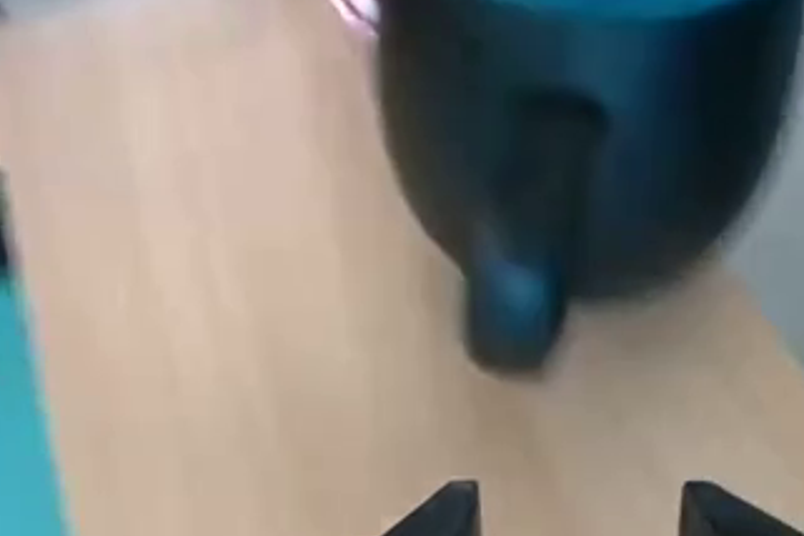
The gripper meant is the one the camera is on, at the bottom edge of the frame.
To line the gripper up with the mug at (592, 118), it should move 0.6 centimetres to the right and 4.8 centimetres up.
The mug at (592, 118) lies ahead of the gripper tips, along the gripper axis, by 7.0 centimetres.
